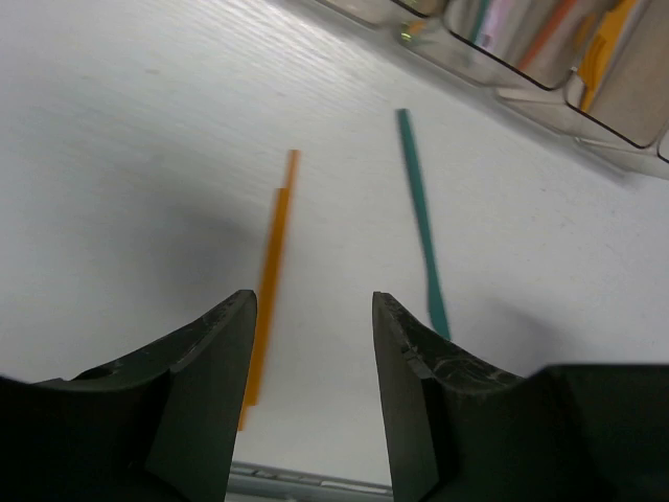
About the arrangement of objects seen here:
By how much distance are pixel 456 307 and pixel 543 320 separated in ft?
0.30

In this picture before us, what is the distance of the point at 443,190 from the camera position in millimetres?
276

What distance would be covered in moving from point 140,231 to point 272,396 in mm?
155

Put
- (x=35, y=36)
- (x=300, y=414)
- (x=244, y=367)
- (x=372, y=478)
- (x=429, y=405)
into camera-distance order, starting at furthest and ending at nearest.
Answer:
(x=372, y=478), (x=300, y=414), (x=35, y=36), (x=244, y=367), (x=429, y=405)

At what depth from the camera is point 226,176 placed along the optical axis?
0.24 m

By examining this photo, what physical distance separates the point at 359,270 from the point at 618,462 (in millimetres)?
254

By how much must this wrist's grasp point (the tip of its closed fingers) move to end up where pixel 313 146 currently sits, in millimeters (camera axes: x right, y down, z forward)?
(-3, -81, 93)

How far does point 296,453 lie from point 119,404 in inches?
12.52

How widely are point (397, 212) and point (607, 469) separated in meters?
0.25

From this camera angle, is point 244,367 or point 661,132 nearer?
point 244,367

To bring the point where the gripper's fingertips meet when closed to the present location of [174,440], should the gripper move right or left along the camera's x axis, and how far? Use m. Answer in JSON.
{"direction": "left", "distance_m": 0.022}

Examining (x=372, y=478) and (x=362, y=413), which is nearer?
(x=362, y=413)

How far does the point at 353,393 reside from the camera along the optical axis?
12.89 inches

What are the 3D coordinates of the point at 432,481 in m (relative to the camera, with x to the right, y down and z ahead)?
(0.018, 0.039, 0.069)

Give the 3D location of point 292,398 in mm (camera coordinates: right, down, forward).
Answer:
(-26, 110, 313)

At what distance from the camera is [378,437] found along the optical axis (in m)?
0.35

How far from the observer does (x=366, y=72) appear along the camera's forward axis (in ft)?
0.77

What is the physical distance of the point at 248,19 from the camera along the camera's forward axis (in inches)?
8.22

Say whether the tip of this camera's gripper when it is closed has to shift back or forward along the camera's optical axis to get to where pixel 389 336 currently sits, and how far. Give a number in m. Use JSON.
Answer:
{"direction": "back", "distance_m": 0.048}

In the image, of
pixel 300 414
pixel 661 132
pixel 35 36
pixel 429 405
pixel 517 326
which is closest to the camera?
pixel 429 405

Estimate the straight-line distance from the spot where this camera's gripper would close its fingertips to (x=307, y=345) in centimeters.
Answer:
15.6

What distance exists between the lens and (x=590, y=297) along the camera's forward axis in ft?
1.16

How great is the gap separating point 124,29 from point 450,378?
217mm

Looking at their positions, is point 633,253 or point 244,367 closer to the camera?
point 244,367

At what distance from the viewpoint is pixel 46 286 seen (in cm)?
23.5

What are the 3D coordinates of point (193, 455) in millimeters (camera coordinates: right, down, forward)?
(-27, 41, 83)

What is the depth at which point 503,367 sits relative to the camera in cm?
36.0
